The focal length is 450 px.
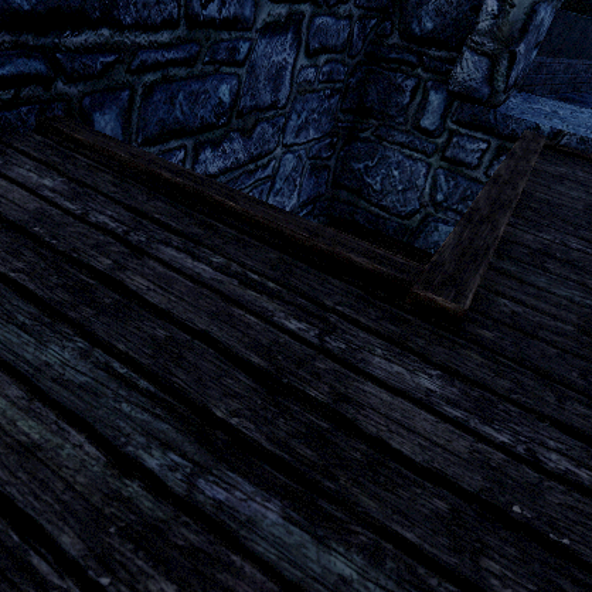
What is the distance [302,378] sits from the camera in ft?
3.72

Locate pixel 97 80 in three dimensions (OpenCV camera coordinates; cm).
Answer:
(-109, -117, 242)

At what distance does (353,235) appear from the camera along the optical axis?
614 centimetres

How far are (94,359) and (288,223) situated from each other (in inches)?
36.2

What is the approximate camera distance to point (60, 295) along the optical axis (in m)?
1.16

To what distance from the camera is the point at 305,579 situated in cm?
75

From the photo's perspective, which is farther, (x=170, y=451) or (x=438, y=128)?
(x=438, y=128)

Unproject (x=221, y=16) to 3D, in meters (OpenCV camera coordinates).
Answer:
(-0.52, -1.87, 3.09)

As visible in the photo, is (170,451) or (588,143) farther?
(588,143)

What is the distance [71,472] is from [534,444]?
1044 mm

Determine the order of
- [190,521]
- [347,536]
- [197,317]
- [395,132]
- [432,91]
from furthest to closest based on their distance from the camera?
[395,132], [432,91], [197,317], [347,536], [190,521]

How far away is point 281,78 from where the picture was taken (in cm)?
410

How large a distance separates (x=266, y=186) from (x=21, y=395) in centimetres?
410

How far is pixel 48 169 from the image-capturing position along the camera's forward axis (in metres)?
1.74

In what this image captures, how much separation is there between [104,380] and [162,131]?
2482 mm

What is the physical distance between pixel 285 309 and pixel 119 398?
0.56 meters

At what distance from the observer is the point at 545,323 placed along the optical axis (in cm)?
162

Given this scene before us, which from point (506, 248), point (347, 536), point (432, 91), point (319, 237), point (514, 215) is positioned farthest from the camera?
point (432, 91)

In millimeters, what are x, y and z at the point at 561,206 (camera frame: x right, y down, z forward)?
(1500, -505, 2760)

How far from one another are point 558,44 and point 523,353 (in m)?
7.03

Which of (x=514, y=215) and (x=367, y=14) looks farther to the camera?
(x=367, y=14)

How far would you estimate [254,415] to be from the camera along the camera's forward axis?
1.00 metres

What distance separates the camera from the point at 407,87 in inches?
217
